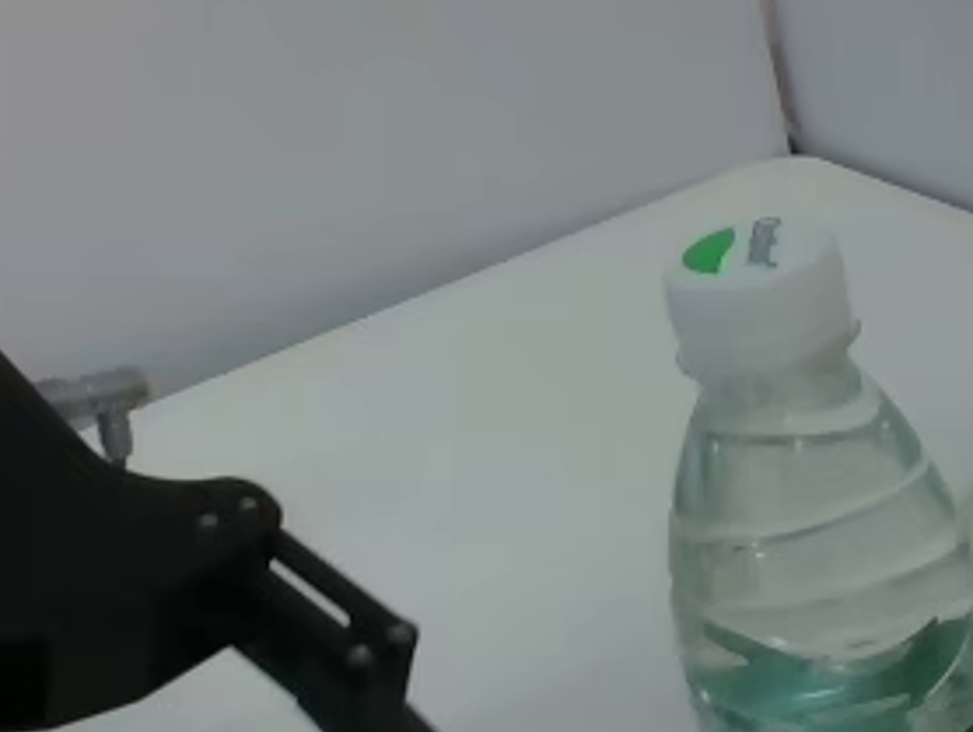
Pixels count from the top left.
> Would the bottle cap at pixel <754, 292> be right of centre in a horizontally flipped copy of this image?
No
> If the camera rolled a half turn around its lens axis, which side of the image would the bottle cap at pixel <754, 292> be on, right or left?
Left
